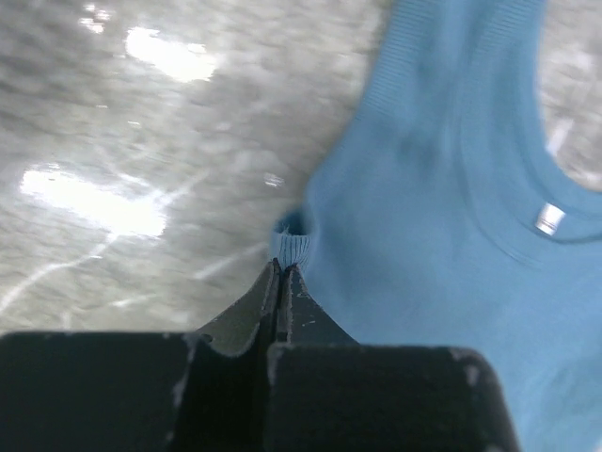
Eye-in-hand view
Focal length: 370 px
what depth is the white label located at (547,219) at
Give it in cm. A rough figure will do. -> 22
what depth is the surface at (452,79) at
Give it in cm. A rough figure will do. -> 18
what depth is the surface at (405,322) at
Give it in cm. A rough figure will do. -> 23
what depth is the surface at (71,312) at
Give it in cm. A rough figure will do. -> 19
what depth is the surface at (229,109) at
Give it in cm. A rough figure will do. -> 17
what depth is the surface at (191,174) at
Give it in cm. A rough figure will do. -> 18
